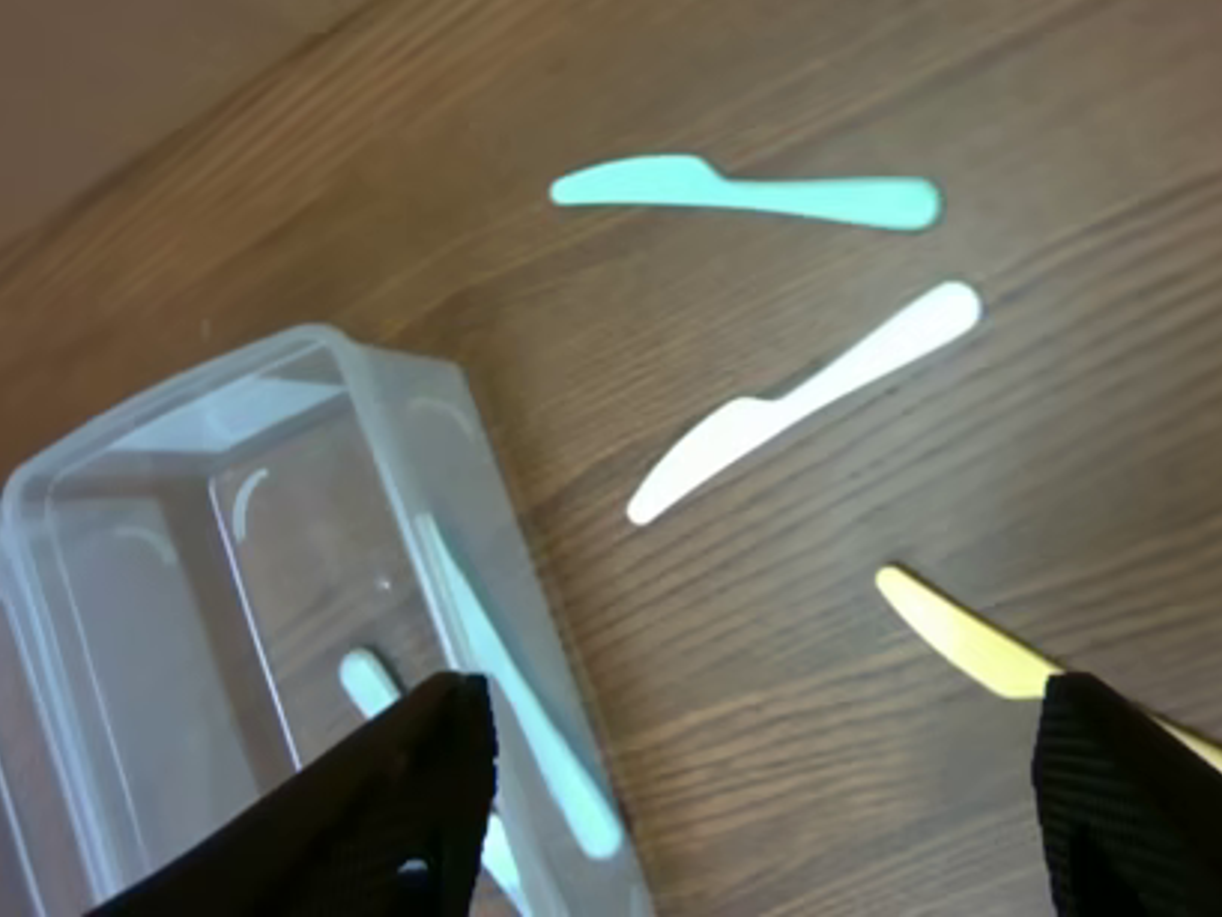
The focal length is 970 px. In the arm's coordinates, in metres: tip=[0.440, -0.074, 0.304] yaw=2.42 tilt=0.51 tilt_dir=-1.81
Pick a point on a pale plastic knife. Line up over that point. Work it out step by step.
Pale plastic knife: pixel (939, 318)
Going straight down, the gripper lands at: (942, 473)
Error right in the image ≈ -0.001 m
Error up in the image ≈ 0.065 m
Image right, in the arm's axes = (cos(yaw), sin(yaw)) = (cos(2.42), sin(2.42)) = (-0.751, 0.661)
Image up, in the arm's axes = (-sin(yaw), cos(yaw)) = (-0.661, -0.751)
Move = error right * image right + error up * image up = -0.001 * (-0.751, 0.661) + 0.065 * (-0.661, -0.751) = (-0.042, -0.049) m
Goal = tip + move = (0.440, -0.074) + (-0.042, -0.049) = (0.398, -0.123) m
Distance to move = sqrt((-0.042)^2 + (-0.049)^2) = 0.065 m
Already lined up (within 0.02 m)? 0.065 >= 0.02, so no
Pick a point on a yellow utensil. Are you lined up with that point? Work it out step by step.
Yellow utensil: pixel (990, 658)
Going straight down, the gripper lands at: (942, 473)
Error right in the image ≈ 0.019 m
Error up in the image ≈ -0.074 m
Image right, in the arm's axes = (cos(yaw), sin(yaw)) = (cos(2.42), sin(2.42)) = (-0.751, 0.661)
Image up, in the arm's axes = (-sin(yaw), cos(yaw)) = (-0.661, -0.751)
Move = error right * image right + error up * image up = 0.019 * (-0.751, 0.661) + (-0.074) * (-0.661, -0.751) = (0.035, 0.068) m
Goal = tip + move = (0.440, -0.074) + (0.035, 0.068) = (0.475, -0.006) m
Distance to move = sqrt(0.035^2 + 0.068^2) = 0.076 m
Lined up (within 0.02 m)? 0.076 >= 0.02, so no
